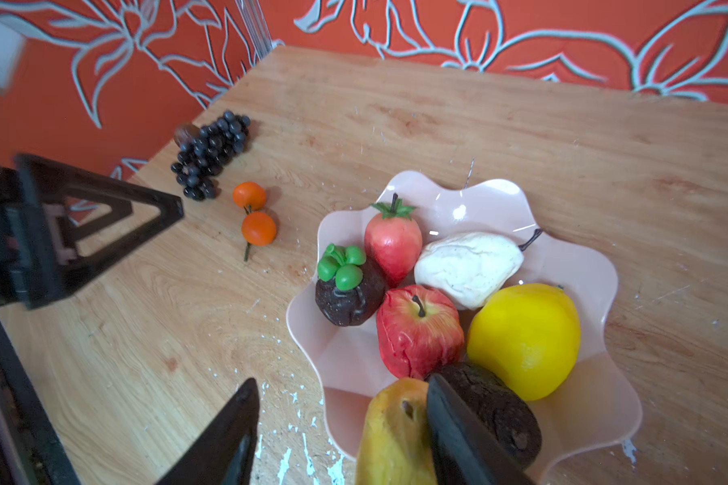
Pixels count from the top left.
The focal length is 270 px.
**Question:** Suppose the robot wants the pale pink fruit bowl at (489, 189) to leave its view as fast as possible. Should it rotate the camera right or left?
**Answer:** left

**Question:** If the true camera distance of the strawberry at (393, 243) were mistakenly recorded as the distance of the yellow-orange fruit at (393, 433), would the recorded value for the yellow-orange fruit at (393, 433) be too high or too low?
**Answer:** too high

